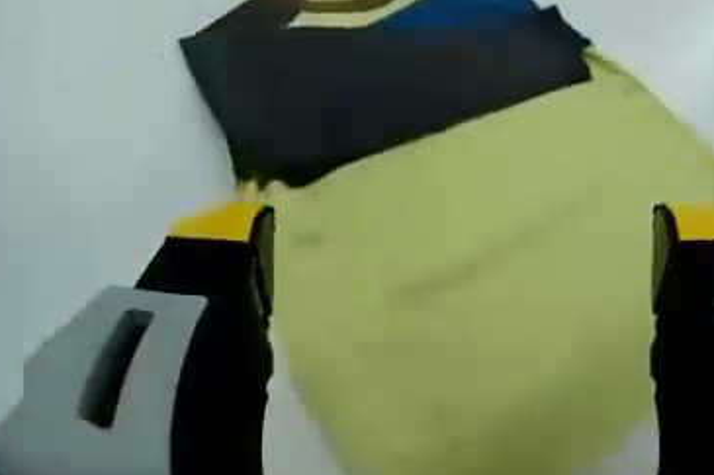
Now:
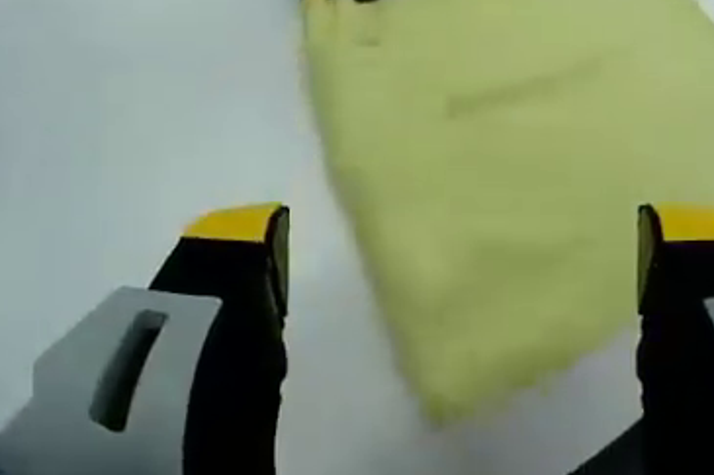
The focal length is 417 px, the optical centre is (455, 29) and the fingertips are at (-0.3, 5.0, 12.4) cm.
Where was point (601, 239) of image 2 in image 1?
[568, 393]
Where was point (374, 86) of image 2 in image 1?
[321, 291]
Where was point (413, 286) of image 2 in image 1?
[382, 463]
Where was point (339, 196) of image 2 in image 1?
[301, 394]
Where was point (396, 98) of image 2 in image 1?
[344, 295]
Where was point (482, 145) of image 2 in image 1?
[437, 331]
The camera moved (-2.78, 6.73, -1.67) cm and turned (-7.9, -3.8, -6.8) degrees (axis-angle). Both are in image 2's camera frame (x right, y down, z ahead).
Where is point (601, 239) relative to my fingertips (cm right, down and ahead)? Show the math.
Same point in image 1: (568, 393)
Lens distortion: too large to triangulate
Depth by eye ~ 18.2 cm
Right of the camera ~ 7.4 cm
Down from the camera ~ 10.6 cm
Offset = (right, down, depth) - fingertips = (7.4, 10.6, 18.2) - (-0.3, 5.0, 12.4) = (7.7, 5.6, 5.8) cm
If I closed now, would that point be between the fingertips? no
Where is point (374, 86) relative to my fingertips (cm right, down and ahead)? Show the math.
Same point in image 1: (321, 291)
Lens distortion: too large to triangulate
Depth by eye ~ 21.0 cm
Right of the camera = (x - centre x) * depth / focal length = (374 - 455) * 21.0 / 417 = -4.1 cm
Down from the camera = (y - centre y) * depth / focal length = (86 - 29) * 21.0 / 417 = 2.9 cm
Offset = (right, down, depth) - fingertips = (-4.1, 2.9, 21.0) - (-0.3, 5.0, 12.4) = (-3.8, -2.1, 8.6) cm
If I closed now, would that point be between the fingertips? no
